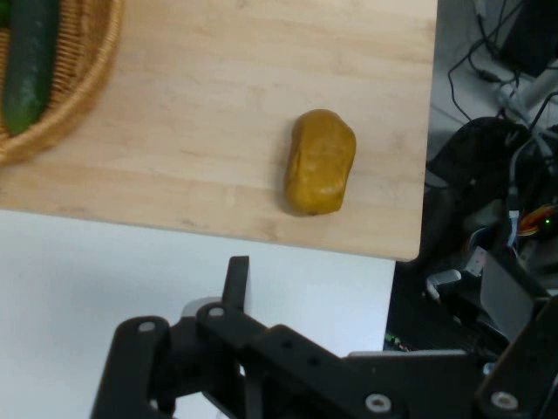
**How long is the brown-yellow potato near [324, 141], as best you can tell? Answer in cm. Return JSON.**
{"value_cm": 9.0}

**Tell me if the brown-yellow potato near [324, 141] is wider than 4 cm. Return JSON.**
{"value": true}

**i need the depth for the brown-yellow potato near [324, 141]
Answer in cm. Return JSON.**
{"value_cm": 43.7}

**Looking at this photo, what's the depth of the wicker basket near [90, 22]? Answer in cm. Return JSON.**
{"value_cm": 49.4}

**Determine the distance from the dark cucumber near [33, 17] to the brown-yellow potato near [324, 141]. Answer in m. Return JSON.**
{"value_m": 0.265}

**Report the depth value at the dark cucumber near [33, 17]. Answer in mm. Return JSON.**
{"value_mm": 446}

